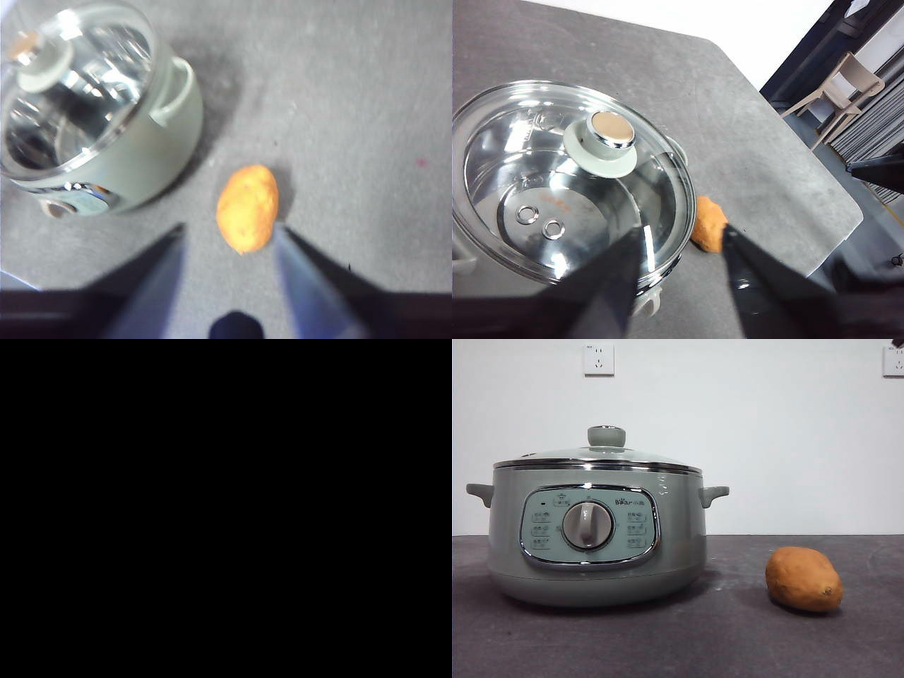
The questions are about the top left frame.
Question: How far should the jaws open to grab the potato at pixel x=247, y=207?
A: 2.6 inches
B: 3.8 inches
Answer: A

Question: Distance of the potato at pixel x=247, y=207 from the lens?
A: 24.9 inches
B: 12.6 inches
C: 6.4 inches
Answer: B

